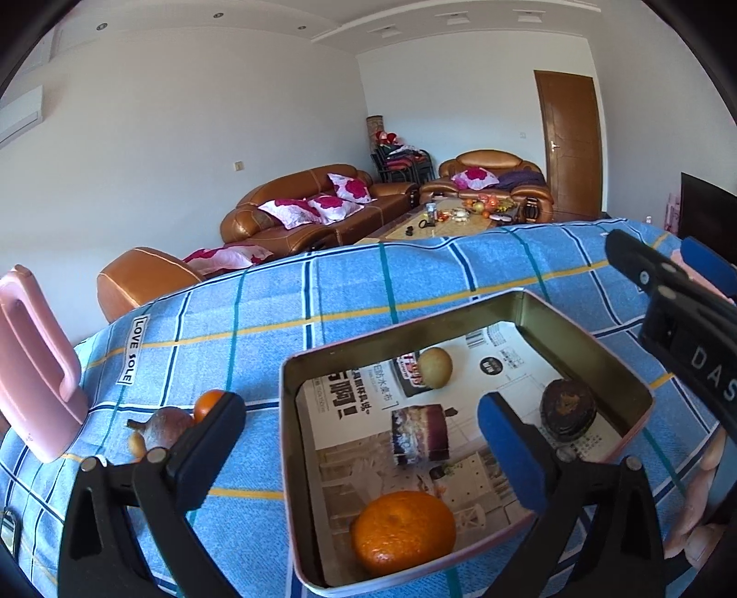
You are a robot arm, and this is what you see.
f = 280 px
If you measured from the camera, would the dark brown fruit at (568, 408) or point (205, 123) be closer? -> dark brown fruit at (568, 408)
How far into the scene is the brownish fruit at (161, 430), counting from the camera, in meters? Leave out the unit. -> 0.147
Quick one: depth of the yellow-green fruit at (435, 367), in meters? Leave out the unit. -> 0.184
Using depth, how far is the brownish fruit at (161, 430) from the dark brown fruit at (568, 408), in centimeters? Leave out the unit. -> 26.1
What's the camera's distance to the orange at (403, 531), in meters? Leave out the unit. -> 0.086
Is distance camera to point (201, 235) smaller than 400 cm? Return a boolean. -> true
